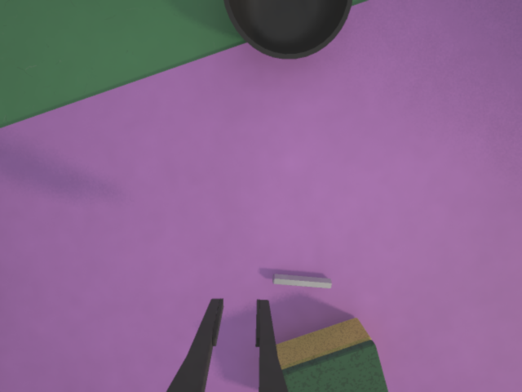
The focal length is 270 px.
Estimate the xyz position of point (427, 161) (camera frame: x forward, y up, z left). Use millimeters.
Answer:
(212, 28, -133)

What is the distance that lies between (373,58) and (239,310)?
22.3cm

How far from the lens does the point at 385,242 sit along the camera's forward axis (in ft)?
0.730

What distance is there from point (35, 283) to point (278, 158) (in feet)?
0.698

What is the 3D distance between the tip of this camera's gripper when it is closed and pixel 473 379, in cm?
26.3

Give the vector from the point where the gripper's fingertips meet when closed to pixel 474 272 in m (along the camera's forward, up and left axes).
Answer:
(0.079, -0.005, -0.199)

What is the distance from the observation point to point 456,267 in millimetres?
232

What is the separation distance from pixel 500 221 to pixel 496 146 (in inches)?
2.54

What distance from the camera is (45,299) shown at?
211 millimetres

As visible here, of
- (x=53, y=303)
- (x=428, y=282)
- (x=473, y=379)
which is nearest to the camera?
(x=53, y=303)

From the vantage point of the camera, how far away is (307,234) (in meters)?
0.216

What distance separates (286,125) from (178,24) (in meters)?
0.102

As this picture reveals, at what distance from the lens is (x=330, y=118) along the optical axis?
201 mm

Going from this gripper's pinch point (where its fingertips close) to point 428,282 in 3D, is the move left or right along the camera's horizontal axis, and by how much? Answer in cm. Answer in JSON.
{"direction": "right", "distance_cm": 15.8}

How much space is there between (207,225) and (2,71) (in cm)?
17.4

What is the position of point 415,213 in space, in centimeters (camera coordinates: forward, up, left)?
(22.0, -1.4, -12.7)

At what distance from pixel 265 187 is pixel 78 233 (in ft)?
0.480

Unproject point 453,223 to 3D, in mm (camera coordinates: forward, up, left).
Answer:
(224, -23, -161)

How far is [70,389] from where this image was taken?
0.745 feet

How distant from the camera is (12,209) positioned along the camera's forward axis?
0.197 metres

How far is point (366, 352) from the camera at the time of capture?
20.1 cm

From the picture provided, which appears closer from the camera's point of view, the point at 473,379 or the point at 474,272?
the point at 474,272

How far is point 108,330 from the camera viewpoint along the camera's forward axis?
0.720 ft

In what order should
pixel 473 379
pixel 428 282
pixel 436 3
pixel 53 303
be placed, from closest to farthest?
pixel 436 3, pixel 53 303, pixel 428 282, pixel 473 379

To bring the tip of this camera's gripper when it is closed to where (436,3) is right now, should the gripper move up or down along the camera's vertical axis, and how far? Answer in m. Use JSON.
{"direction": "up", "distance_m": 0.200}
